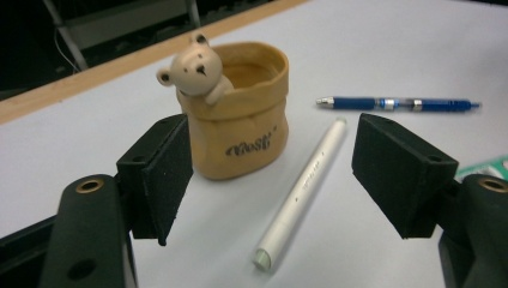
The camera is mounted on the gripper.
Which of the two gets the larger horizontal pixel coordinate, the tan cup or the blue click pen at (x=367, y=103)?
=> the blue click pen
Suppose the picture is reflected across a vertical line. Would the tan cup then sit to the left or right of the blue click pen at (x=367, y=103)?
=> right
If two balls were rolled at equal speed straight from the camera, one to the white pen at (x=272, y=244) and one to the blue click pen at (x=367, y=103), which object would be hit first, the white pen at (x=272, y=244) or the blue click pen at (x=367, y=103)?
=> the white pen
